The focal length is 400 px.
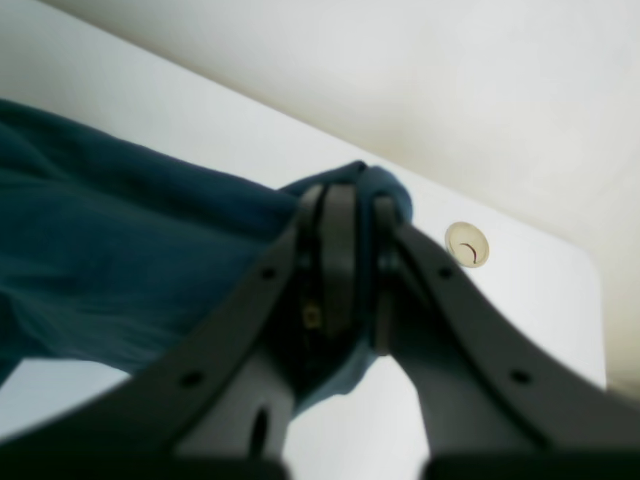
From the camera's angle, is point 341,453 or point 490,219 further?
point 490,219

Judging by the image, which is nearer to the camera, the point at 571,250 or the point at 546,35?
the point at 546,35

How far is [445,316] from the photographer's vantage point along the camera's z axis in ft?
0.231

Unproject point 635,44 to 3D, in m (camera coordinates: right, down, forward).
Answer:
(0.326, -0.202, 0.379)

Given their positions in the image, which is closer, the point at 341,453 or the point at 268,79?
the point at 341,453

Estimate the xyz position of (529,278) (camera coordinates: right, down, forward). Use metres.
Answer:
(0.290, 0.053, 0.527)

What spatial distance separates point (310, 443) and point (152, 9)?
552 millimetres

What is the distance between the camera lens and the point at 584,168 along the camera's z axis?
52.3cm

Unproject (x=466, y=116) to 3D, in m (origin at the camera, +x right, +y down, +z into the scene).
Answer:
(0.195, -0.163, 0.510)

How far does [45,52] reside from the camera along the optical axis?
1.614 ft

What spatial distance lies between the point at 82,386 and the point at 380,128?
457 mm

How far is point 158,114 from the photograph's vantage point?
497 mm

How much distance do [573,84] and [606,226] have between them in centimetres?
28.9

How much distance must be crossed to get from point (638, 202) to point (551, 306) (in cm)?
21.4

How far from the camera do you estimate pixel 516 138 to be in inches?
20.27

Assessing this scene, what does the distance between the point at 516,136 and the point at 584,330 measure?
0.921ft

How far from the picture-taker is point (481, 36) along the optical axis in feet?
1.398

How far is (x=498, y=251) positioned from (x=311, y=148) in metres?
0.292

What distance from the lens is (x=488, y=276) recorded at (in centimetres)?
51.3

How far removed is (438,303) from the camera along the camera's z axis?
7.4 centimetres

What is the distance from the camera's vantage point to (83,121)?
472mm
